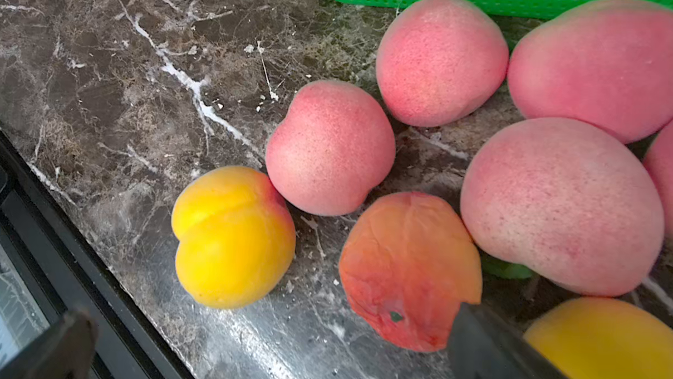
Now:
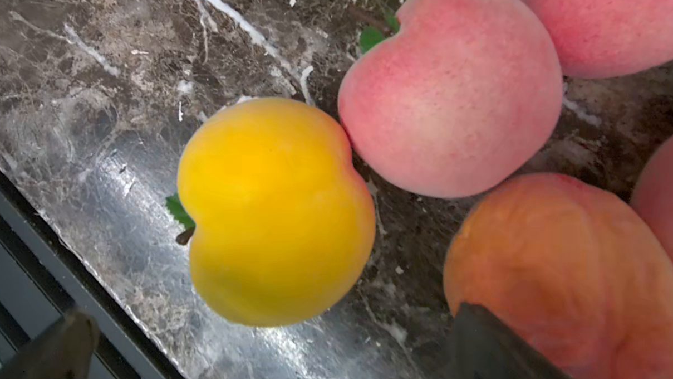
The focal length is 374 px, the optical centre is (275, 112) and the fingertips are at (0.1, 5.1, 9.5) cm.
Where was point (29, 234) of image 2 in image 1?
[102, 283]
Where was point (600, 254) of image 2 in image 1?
[402, 230]
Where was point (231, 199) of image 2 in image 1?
[192, 221]
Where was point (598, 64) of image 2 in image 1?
[422, 115]
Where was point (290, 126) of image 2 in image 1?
[228, 178]
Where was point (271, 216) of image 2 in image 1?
[212, 227]
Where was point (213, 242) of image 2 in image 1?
[184, 248]
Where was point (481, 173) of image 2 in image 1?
[336, 190]
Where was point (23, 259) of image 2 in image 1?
[98, 301]
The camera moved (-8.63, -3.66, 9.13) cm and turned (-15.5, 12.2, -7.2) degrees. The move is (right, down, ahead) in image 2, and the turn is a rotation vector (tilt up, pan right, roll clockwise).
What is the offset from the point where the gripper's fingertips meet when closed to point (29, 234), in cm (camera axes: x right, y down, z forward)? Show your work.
In image 1: (102, 283)
Lens distortion: small, but non-square pixels can throw off triangulation
Depth by eye: about 21.0 cm
Right of the camera: about -13.9 cm
Down from the camera: about 6.4 cm
Offset = (right, down, depth) - fingertips = (-13.9, 6.4, 21.0) - (0.1, 5.1, 9.5) = (-14.0, 1.3, 11.5) cm
Would the fingertips close on that exact spot? no
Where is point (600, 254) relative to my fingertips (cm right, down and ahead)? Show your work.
In image 1: (402, 230)
Lens distortion: small
Corrected for the turn = (402, 230) rotated by (15.5, -12.2, 7.2) degrees = (306, 131)
Parallax in x = 306 - 600 = -294 px
Pixels from centre = 306 - 275 = 31 px
Depth = (focal length * move right - pixels from centre * move ahead) / parallax = (374 * (-8.63) - 31 * 9.13) / (-294) = (-3227.62 - 283.03) / (-294) = -3510.65 / (-294) = 11.9 cm
Right of the camera: about 10.4 cm
Down from the camera: about 4.2 cm
Offset = (right, down, depth) - fingertips = (10.4, 4.2, 11.9) - (0.1, 5.1, 9.5) = (10.3, -0.9, 2.4) cm
Would the fingertips close on that exact spot? no
